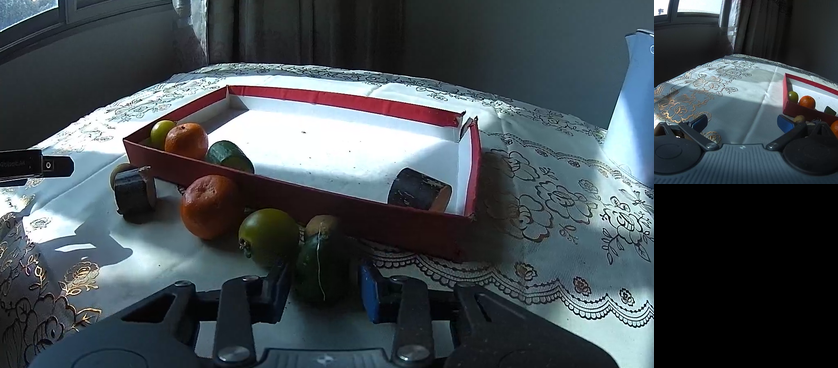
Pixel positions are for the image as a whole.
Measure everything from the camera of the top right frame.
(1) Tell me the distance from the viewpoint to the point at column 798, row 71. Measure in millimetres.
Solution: around 543 millimetres
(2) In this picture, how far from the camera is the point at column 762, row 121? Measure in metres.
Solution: around 0.195 metres
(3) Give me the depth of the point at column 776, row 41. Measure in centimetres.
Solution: around 106.8 centimetres
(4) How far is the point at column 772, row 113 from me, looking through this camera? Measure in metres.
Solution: around 0.215 metres
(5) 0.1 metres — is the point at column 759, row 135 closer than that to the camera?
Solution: no
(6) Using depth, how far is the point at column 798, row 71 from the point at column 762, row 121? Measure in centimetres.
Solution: around 47.2 centimetres
